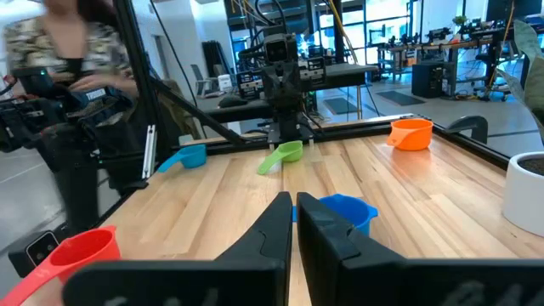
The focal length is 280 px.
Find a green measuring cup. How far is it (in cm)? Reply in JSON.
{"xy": [287, 153], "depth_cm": 62.9}
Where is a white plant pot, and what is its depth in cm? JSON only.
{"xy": [524, 191], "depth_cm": 32.8}
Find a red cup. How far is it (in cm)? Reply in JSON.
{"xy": [91, 246], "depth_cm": 37.4}
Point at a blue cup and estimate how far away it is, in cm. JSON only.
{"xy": [348, 206], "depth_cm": 37.0}
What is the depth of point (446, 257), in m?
0.314
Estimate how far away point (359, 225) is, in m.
0.317
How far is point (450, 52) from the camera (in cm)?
460.4
